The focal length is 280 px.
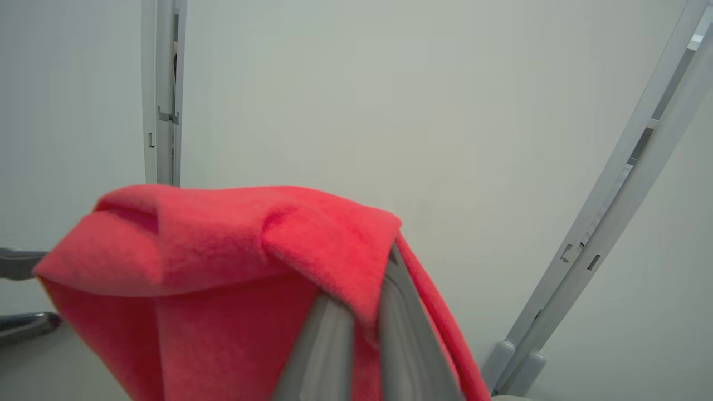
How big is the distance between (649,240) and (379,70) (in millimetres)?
576

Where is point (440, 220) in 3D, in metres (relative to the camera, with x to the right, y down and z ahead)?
(0.177, 0.044, 0.571)

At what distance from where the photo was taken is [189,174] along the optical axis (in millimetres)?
744

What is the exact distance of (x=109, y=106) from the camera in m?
0.512

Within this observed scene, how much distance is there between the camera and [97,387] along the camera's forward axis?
1.652ft

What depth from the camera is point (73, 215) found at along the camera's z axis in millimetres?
513

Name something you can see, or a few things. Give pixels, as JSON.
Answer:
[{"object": "red fabric", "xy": [223, 245]}]

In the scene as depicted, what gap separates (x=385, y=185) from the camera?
0.588 meters

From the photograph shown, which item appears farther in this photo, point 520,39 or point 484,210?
point 484,210

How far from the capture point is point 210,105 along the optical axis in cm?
66.3

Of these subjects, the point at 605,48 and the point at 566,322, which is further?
the point at 566,322

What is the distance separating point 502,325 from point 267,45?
0.784 meters

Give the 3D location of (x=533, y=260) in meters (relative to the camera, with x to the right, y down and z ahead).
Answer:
(0.351, 0.122, 0.533)

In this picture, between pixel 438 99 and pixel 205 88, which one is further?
pixel 205 88

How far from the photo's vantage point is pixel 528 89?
460 mm

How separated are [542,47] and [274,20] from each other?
0.501 meters

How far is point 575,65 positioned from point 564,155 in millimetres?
146

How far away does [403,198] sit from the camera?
1.912ft
